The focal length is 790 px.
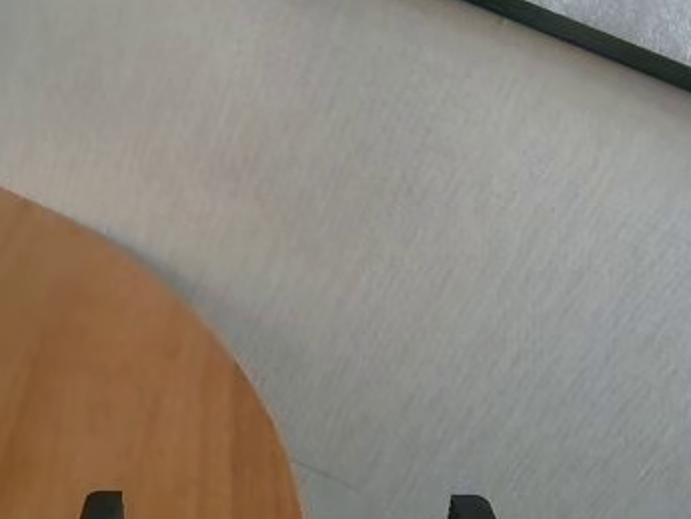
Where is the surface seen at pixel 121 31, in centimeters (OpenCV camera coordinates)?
(-15.0, -15.3, 52.1)

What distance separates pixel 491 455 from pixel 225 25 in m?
0.36

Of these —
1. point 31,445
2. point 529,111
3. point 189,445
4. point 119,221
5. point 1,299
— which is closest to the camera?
point 31,445

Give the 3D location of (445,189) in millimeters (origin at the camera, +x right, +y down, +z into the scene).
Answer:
(63, -45, 529)

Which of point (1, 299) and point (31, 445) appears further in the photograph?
point (1, 299)

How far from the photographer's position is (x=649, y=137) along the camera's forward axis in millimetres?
502

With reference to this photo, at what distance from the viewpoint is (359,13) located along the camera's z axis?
49.9cm

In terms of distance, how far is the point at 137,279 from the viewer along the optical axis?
20.76 inches

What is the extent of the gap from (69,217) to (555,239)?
34.1cm

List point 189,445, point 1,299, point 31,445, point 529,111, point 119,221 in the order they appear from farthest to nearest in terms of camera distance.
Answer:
1. point 119,221
2. point 529,111
3. point 1,299
4. point 189,445
5. point 31,445

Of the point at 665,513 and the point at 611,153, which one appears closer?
the point at 611,153

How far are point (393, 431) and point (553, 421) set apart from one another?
11.3 cm

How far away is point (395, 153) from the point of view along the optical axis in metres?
0.53

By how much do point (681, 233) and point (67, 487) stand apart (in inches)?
15.52

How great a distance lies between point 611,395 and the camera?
0.56m

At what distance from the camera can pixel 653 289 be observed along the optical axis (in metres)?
0.53

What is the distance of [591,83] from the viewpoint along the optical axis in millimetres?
496

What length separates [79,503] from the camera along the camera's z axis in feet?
1.08

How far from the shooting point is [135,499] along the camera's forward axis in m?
0.35

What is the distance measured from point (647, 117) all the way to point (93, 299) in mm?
352

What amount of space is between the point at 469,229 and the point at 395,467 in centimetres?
19.5

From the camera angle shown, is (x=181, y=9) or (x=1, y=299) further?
(x=181, y=9)

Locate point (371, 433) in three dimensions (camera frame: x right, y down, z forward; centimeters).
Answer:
(1.8, 13.2, 59.8)
